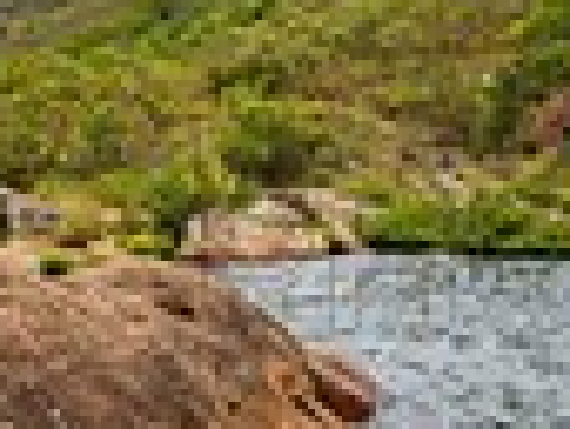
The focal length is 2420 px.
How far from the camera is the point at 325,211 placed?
60.3 metres

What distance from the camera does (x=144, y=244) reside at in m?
56.5

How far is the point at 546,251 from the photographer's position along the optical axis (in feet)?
177

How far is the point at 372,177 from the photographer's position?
6791 centimetres

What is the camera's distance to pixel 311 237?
5702 centimetres

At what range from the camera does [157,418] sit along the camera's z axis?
53.7 feet

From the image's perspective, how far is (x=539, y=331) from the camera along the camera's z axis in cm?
3312

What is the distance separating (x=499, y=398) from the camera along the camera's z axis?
81.8 ft
